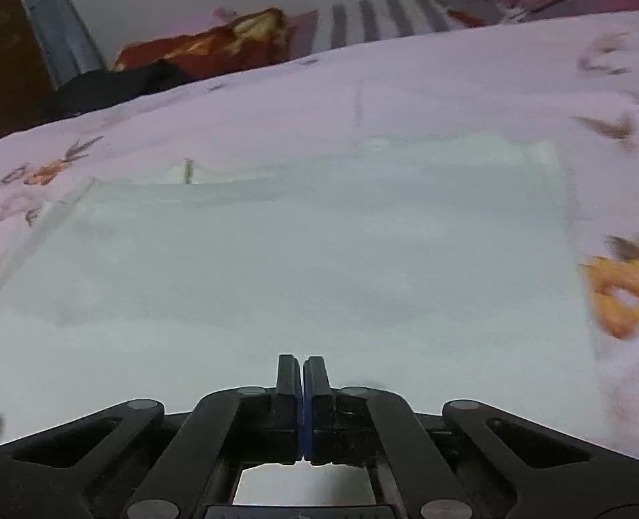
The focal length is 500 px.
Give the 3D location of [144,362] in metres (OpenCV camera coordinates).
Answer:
(-0.089, 0.053, 0.240)

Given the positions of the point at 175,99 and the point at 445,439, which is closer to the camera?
the point at 445,439

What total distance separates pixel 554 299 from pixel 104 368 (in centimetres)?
22.7

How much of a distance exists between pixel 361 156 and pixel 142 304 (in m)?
0.173

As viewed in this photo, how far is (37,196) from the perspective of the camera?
419mm

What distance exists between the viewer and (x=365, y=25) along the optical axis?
4.584ft

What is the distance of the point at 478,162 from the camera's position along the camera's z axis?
0.982 ft

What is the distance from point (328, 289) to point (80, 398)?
0.462 feet

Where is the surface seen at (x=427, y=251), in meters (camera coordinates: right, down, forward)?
(0.056, -0.004, 0.254)

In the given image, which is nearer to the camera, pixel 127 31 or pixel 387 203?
pixel 387 203

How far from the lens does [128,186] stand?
0.384m

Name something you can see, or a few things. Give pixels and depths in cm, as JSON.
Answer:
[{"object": "garment", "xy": [300, 267], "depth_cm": 26.6}]

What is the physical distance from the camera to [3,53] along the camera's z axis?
174.9cm

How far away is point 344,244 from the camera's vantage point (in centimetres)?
27.2

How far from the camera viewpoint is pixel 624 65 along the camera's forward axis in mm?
362

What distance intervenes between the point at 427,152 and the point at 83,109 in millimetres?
1035

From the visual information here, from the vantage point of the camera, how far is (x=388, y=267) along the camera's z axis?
25.1 cm

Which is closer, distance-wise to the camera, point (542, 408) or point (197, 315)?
point (542, 408)
